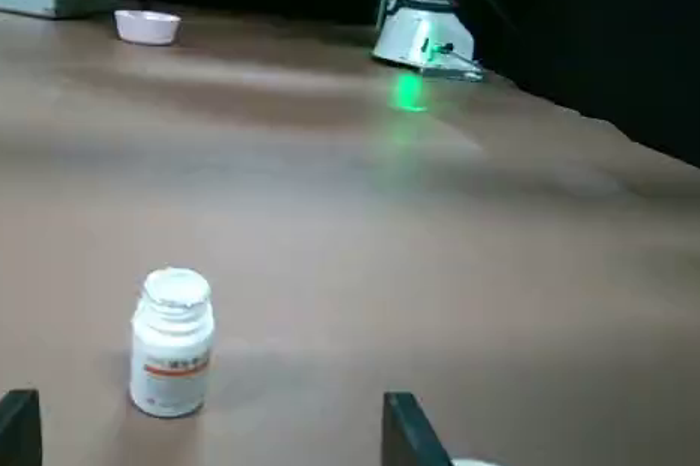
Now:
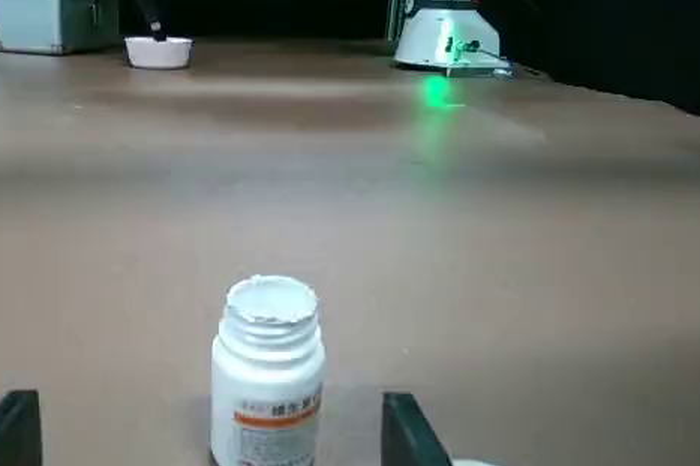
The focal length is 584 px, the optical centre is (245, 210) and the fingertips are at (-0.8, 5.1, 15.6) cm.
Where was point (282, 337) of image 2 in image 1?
[180, 315]
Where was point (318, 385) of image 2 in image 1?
[206, 350]
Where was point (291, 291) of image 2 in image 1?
[190, 282]
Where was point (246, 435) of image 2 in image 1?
[152, 380]
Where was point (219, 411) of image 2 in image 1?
[135, 363]
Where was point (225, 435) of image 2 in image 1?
[138, 380]
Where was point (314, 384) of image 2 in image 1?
[201, 349]
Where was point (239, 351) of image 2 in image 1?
[150, 323]
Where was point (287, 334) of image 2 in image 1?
[183, 313]
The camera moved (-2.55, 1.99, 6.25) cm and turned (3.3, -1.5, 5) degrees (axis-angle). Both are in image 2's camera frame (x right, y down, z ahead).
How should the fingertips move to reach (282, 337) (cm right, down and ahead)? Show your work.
Same point in image 1: (180, 315)
Lens distortion: small
With the camera's turn undone = (180, 315) rotated by (-3.3, 1.5, -5) degrees = (206, 354)
Shift in x = 206 - 282 = -76 px
Pixels from centre = 206 - 245 = -39 px
Depth = (focal length * move right - pixels from centre * move ahead) / shift = (584 * (-2.55) - (-39) * 6.25) / (-76) = (-1489.2 - (-243.75)) / (-76) = -1245.45 / (-76) = 16.4 cm
Right of the camera = (x - centre x) * depth / focal length = (282 - 245) * 16.4 / 584 = 1.0 cm
Down from the camera = (y - centre y) * depth / focal length = (337 - 210) * 16.4 / 584 = 3.6 cm
Offset = (right, down, depth) - fingertips = (1.0, 3.6, 16.4) - (-0.8, 5.1, 15.6) = (1.8, -1.5, 0.8) cm
Would closing now pinch that exact spot? maybe
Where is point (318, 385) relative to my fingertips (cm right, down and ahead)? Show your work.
Same point in image 1: (206, 350)
Lens distortion: small
With the camera's turn undone = (206, 350) rotated by (-3.3, 1.5, -5) degrees = (235, 388)
Shift in x = 235 - 318 = -83 px
Pixels from centre = 235 - 245 = -10 px
Depth = (focal length * move right - pixels from centre * move ahead) / shift = (584 * (-2.55) - (-10) * 6.25) / (-83) = (-1489.2 - (-62.5)) / (-83) = -1426.7 / (-83) = 17.2 cm
Right of the camera = (x - centre x) * depth / focal length = (318 - 245) * 17.2 / 584 = 2.1 cm
Down from the camera = (y - centre y) * depth / focal length = (385 - 210) * 17.2 / 584 = 5.2 cm
Offset = (right, down, depth) - fingertips = (2.1, 5.2, 17.2) - (-0.8, 5.1, 15.6) = (2.9, 0.1, 1.6) cm
Would closing now pinch that exact spot? no
